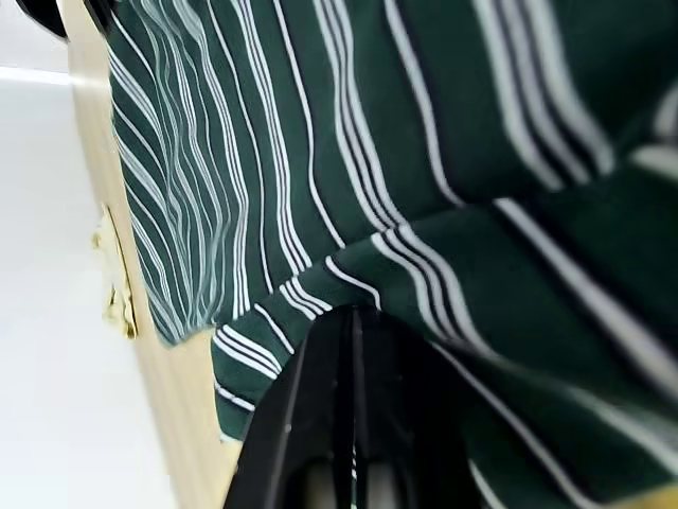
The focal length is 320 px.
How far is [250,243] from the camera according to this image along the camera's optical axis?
0.14m

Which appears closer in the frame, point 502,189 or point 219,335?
point 502,189

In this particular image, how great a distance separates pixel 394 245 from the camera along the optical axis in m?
0.08

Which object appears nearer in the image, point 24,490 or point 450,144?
point 450,144

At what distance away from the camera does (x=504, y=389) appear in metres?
0.07

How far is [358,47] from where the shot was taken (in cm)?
8.5

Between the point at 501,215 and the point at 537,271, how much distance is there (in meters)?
0.01

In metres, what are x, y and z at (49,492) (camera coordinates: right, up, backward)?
(-0.442, -0.323, -0.465)

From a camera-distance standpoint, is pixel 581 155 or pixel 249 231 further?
pixel 249 231

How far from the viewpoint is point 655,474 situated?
0.05m

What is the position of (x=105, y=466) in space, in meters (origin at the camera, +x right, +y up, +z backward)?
(-0.393, -0.311, -0.521)

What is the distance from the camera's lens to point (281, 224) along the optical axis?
0.12 metres

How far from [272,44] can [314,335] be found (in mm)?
95

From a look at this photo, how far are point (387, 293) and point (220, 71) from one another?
4.71 inches

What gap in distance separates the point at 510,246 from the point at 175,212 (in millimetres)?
232

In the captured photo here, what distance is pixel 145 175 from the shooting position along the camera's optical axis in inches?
10.23

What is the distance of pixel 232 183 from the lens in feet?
0.47

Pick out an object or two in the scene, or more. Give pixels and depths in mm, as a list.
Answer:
- cloth [423,127]: 79 mm
